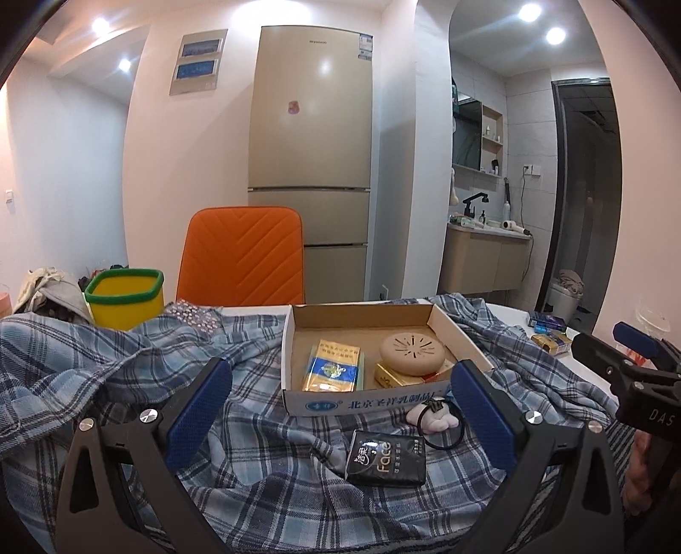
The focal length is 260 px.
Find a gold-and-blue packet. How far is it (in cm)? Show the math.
Pixel: (334, 364)
Opposite edges: (309, 364), (358, 374)
Size in the image = sqrt((358 - 309)^2 + (374 - 364)^2) = 50 px
Actual size: about 5.5 cm
Distance from the camera = focal length * actual size / size in the image = 260 * 5.5 / 50 = 28.6 cm
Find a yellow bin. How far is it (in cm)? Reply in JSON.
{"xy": [124, 298], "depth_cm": 27.7}
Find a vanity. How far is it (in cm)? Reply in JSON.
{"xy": [481, 260], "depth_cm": 142.8}
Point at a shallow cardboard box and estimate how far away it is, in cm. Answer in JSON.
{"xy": [362, 326], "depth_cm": 41.4}
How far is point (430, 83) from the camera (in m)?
1.01
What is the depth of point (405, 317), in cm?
42.0
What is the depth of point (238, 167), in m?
1.34
